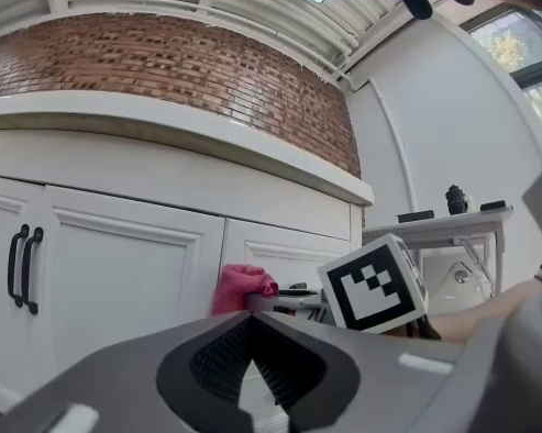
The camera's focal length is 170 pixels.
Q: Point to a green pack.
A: I'd need a view that shows the green pack, and this one doesn't.
Q: Which is farther away in this picture, the point at (184, 102) or the point at (164, 165)? Tell me briefly.
A: My answer is the point at (184, 102).
Q: Tell me the distance between the cloth @ (239, 287) and the point at (156, 215). Use millimetres. No need to be exact. Tell me briefly.
A: They're about 151 millimeters apart.
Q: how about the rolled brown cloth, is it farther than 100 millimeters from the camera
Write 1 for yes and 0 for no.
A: There isn't a rolled brown cloth in this view.
Q: What's the spatial distance between the point at (290, 148) and the point at (205, 211) (millimetres)? No need to be exact. Tell me briefly.
A: About 185 millimeters.
